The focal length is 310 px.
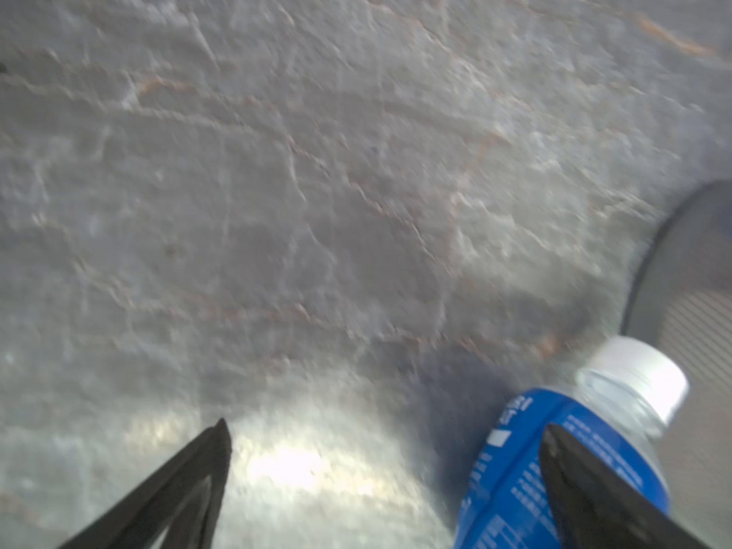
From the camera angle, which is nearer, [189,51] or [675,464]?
[189,51]

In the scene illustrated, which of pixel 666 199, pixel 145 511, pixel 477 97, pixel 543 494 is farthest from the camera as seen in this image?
pixel 666 199

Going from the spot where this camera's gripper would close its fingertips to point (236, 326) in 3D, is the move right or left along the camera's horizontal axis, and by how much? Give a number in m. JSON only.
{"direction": "left", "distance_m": 0.050}

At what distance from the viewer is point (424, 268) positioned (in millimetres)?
134

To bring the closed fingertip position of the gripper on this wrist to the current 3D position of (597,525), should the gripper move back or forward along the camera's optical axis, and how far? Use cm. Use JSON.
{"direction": "back", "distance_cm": 2.5}

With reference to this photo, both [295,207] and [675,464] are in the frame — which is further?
[675,464]

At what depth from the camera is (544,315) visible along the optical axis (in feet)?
0.50

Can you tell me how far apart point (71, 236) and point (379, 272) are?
105mm

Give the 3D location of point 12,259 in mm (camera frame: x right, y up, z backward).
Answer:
(-110, 4, -100)

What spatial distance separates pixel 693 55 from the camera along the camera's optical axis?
16.7 centimetres

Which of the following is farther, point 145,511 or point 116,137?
point 116,137

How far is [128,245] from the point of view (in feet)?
0.35

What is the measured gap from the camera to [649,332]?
0.505ft

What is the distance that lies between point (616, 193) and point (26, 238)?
249 mm

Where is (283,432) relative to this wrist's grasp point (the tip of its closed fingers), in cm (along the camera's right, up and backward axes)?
(-3.5, -0.9, -3.0)

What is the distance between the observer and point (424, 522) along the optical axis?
0.469 feet

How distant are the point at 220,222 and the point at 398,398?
9.8 centimetres

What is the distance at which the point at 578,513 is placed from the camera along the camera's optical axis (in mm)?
76

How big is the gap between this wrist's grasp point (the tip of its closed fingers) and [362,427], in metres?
0.04

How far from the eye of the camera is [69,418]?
107 millimetres

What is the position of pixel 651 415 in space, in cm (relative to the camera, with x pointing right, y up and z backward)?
(9.9, -4.6, -10.4)

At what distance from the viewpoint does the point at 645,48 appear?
158 mm

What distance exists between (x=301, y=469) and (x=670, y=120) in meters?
0.25

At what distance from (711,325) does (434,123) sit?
150 millimetres

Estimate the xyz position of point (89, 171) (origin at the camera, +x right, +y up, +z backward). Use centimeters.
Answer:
(-9.0, 3.1, -10.3)

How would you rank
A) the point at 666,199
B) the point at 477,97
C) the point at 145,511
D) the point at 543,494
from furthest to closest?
the point at 666,199 → the point at 477,97 → the point at 543,494 → the point at 145,511

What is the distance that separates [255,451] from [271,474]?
1.1 cm
